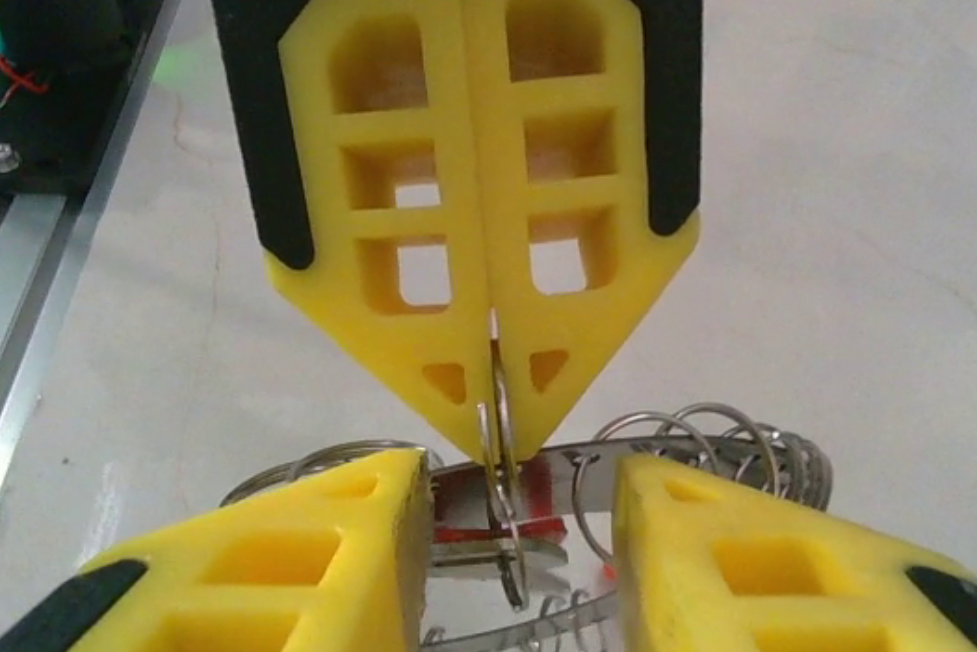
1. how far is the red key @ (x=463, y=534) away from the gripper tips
0.5 in
